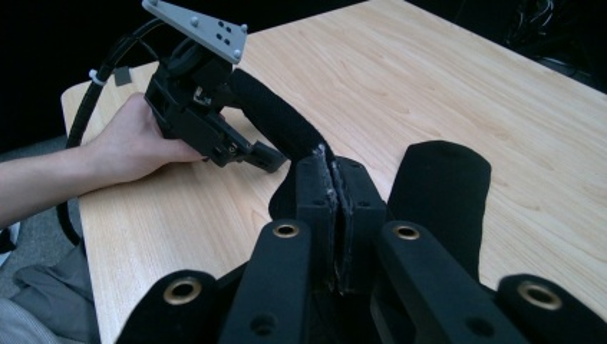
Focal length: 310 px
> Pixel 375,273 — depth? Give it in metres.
Its depth is about 0.079 m.
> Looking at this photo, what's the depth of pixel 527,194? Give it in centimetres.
It's about 29.7 cm away.
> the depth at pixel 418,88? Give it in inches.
Roughly 16.2 in from the viewpoint.
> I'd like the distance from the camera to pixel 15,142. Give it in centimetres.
Pixel 15,142 sits about 112.5 cm away.
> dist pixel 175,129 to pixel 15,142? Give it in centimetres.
About 128.3 cm, straight-line.
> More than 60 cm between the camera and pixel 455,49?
no
